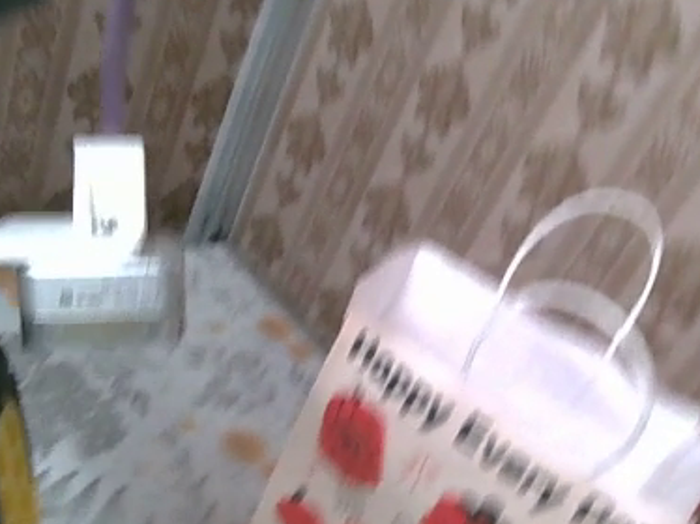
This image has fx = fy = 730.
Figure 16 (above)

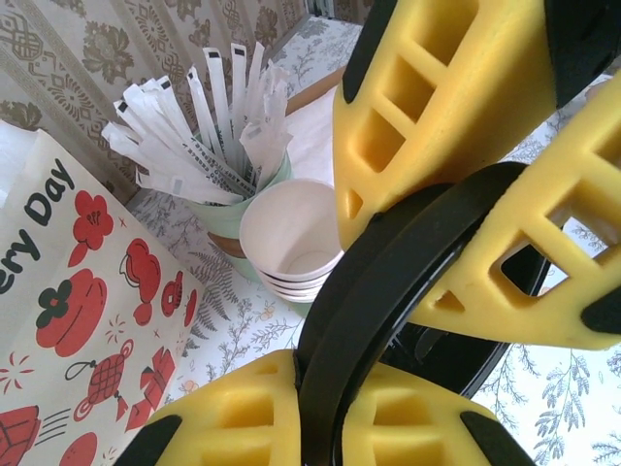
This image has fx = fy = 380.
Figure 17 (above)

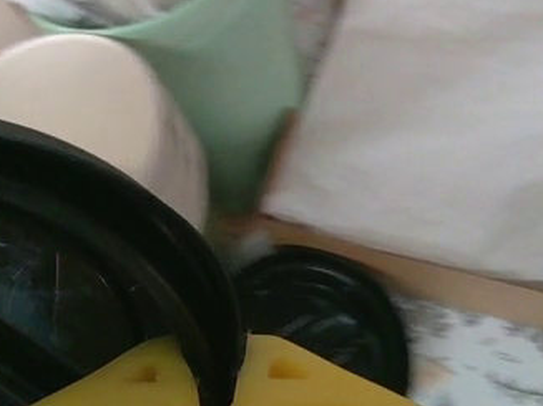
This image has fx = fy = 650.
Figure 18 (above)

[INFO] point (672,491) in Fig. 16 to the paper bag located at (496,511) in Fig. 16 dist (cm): 10.7
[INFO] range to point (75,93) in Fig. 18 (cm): 21.8
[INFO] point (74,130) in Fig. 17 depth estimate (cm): 46.0
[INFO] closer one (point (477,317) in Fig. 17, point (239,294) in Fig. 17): point (477,317) in Fig. 17
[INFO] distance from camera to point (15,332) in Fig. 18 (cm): 9.8
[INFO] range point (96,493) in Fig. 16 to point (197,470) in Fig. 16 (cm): 8.3
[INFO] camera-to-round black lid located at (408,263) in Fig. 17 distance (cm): 6.2
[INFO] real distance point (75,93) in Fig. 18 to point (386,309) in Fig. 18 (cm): 15.8
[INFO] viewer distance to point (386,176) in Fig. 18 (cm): 29.9
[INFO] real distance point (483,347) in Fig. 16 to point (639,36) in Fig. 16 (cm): 27.9
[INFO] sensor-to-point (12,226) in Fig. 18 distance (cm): 9.1
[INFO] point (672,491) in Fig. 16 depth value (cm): 40.1
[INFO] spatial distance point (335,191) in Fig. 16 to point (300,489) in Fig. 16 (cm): 42.0
